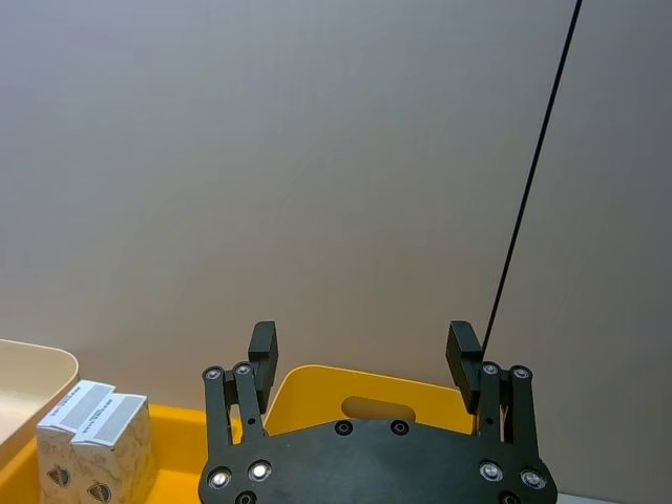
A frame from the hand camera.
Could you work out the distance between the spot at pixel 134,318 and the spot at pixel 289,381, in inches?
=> 7.2 in.
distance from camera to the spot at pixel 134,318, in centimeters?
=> 44.3 cm.
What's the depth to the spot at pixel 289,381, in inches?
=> 16.5 in.
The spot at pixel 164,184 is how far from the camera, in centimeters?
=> 39.2 cm.
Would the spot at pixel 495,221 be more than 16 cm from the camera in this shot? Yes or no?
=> Yes.
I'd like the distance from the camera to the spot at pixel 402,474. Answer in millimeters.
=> 107 mm.
